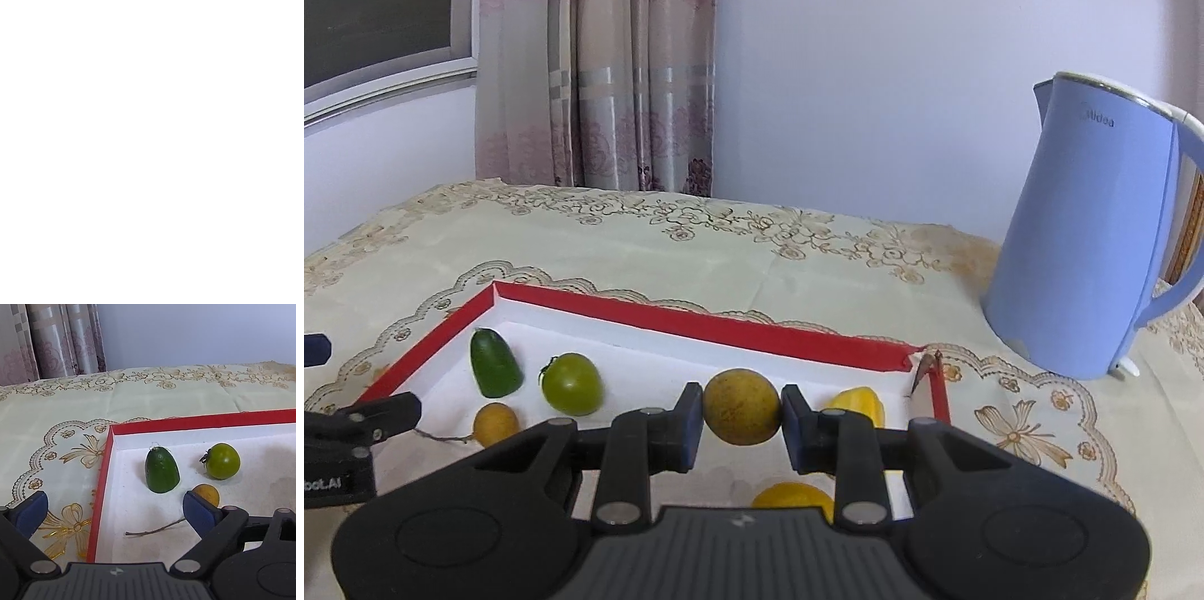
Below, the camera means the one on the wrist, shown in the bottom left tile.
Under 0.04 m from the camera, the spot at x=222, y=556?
no

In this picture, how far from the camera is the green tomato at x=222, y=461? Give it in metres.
The green tomato at x=222, y=461 sits about 0.229 m away.

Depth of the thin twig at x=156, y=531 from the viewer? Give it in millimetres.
It's 202 mm away.

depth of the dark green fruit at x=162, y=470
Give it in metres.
Roughly 0.225 m from the viewpoint.

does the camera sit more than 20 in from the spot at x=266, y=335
yes

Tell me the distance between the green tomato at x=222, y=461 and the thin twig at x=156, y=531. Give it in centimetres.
They're about 9.0 cm apart.

